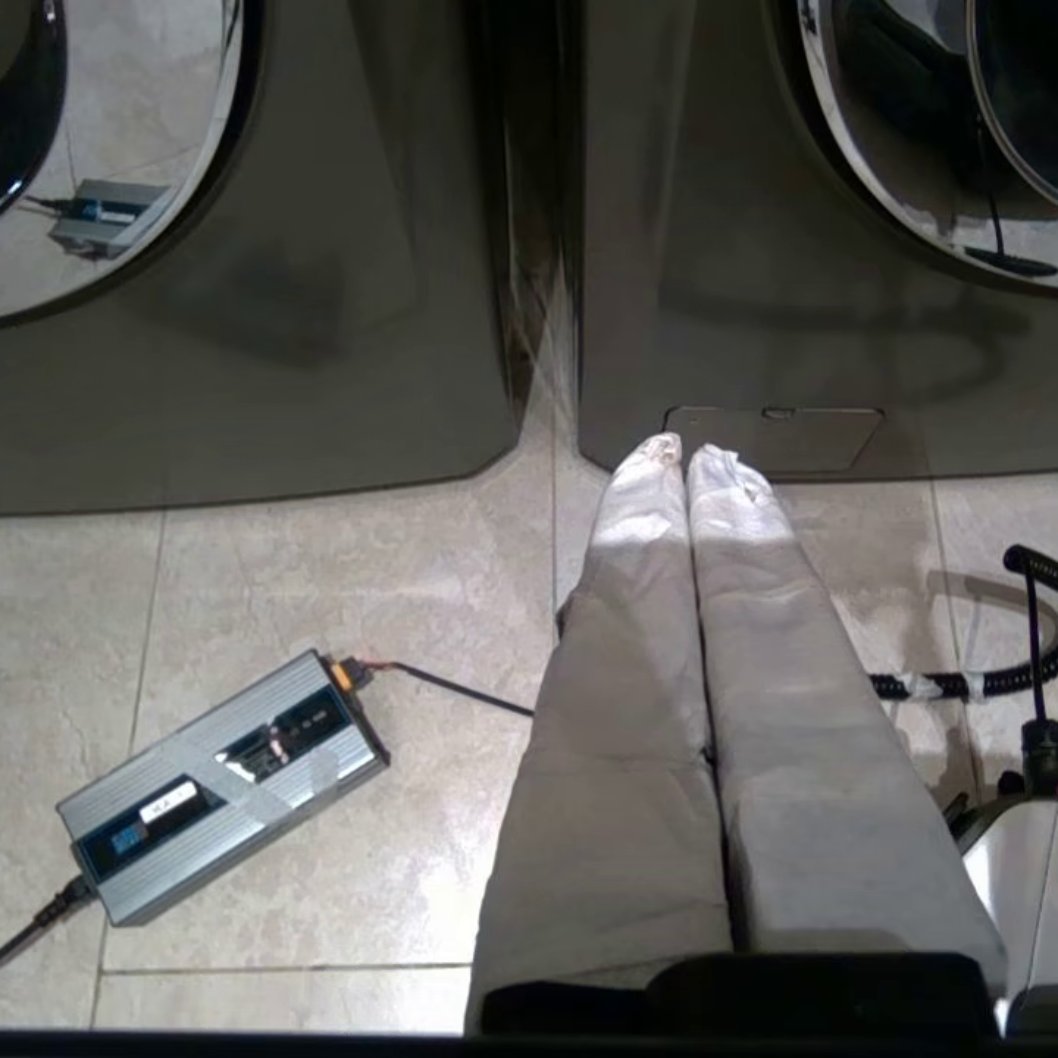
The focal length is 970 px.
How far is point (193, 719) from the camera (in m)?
0.75
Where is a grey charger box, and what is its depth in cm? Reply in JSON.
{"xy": [278, 751], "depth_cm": 69.8}
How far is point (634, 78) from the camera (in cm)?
42.7
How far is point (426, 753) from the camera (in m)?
0.75
